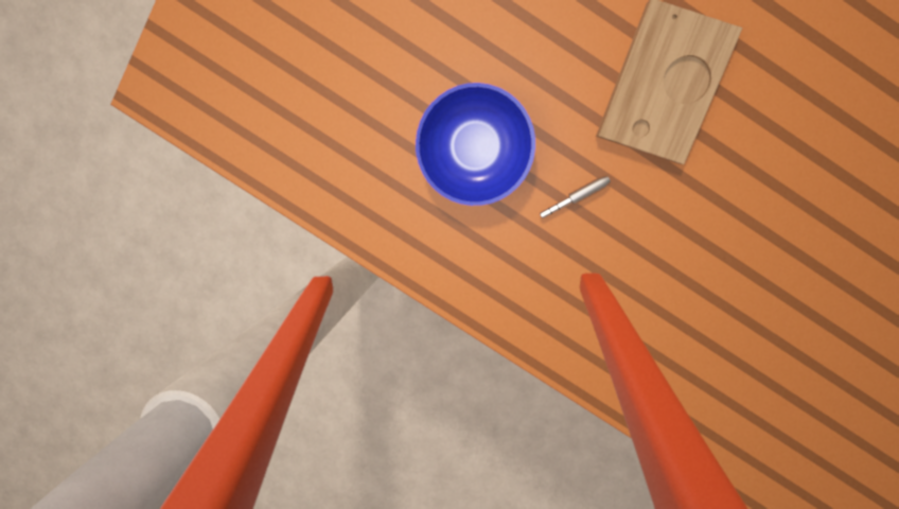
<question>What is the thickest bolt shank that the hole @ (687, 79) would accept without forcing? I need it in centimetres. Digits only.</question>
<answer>3.8</answer>
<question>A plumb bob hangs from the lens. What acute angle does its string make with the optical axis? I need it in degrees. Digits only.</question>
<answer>13</answer>
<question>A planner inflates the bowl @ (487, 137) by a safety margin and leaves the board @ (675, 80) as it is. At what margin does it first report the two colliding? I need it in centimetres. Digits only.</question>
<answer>5.6</answer>
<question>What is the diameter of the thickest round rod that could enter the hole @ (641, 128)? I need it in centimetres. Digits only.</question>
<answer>1.5</answer>
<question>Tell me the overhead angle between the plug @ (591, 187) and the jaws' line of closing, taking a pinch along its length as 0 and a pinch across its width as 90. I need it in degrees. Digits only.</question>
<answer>29</answer>
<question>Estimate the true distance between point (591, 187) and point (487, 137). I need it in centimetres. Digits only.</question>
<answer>10.0</answer>
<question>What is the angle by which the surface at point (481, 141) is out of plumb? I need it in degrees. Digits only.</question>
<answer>90</answer>
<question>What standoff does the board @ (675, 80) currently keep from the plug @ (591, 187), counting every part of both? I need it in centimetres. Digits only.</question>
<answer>2.8</answer>
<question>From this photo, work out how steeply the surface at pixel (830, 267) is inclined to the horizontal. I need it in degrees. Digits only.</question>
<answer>0</answer>
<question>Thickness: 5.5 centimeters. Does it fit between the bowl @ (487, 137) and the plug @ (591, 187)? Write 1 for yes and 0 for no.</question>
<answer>0</answer>
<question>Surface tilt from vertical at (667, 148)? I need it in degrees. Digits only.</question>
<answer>90</answer>
